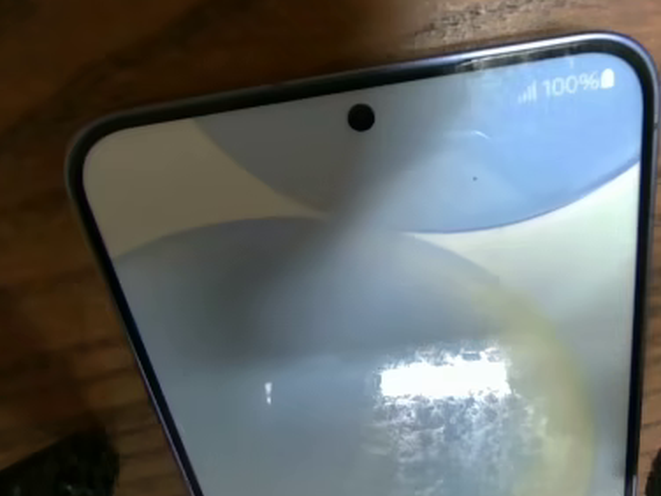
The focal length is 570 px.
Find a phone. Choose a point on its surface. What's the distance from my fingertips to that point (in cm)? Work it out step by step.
Where the fingertips would meet: pixel (382, 465), depth ≈ 9.5 cm
Phone: pixel (370, 227), depth ≈ 8.5 cm
Ahead = object depth − fingertip depth = 8.5 − 9.5 = -1.0 cm
Right of the fingertips ≈ -0.2 cm
Down from the fingertips ≈ -3.9 cm
Distance = √(ahead² + right² + down²) = √((-1.0)² + (-0.2)² + (-3.9)²) = 4.0 cm
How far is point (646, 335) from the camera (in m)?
0.099
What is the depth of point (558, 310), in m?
0.092
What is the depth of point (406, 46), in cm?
7.6
